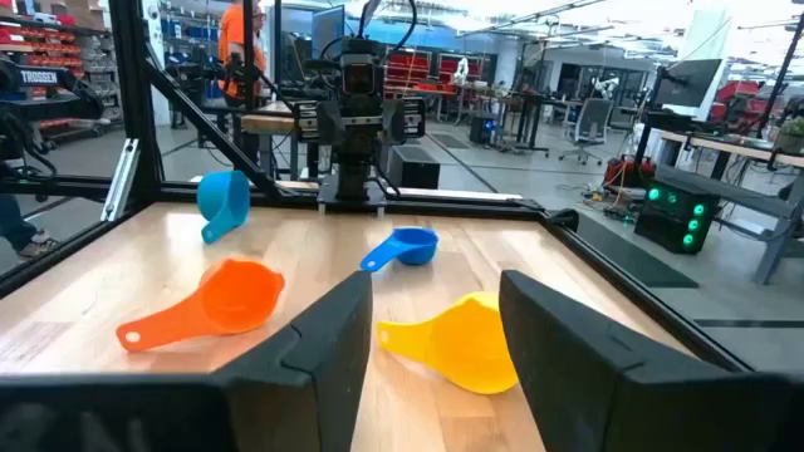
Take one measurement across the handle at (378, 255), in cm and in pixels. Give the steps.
Physical size ~ 6.7 cm
Opposite edges: (361, 265), (404, 242)
Size in pixels = sqrt((404 - 361)**2 + (265 - 242)**2) = 49 px
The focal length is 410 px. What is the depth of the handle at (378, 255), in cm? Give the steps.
Distance = focal length * physical size / size in pixels = 410 * 6.7 / 49 = 56.1 cm
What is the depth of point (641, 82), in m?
4.90
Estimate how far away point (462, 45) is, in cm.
523.5
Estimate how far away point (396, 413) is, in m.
0.33
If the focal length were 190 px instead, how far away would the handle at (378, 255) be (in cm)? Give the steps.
Distance = focal length * physical size / size in pixels = 190 * 6.7 / 49 = 26.0 cm
